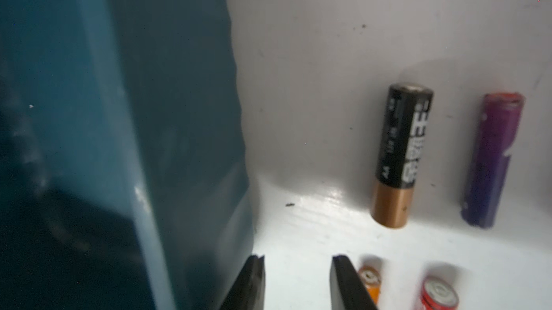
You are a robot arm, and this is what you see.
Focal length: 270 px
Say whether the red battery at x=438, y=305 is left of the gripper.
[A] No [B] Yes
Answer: [A] No
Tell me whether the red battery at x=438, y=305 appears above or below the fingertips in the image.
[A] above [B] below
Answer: [B] below
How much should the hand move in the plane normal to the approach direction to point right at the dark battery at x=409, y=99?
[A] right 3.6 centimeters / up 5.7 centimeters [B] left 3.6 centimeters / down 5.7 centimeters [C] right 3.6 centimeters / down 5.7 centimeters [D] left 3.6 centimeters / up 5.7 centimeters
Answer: [A] right 3.6 centimeters / up 5.7 centimeters
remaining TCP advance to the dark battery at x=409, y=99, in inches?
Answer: 0.5 inches
